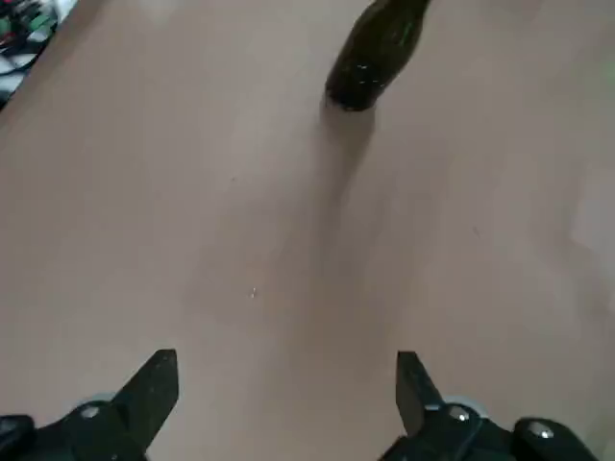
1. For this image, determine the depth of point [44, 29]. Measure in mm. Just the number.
503
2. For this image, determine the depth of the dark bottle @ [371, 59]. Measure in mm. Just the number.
470
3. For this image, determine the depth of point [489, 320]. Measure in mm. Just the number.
598
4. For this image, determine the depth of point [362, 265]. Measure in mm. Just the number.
563
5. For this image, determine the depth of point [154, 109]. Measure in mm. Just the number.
526
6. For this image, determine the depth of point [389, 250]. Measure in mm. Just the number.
576
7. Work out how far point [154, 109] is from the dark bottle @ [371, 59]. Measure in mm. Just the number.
307
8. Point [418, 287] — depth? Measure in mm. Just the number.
578
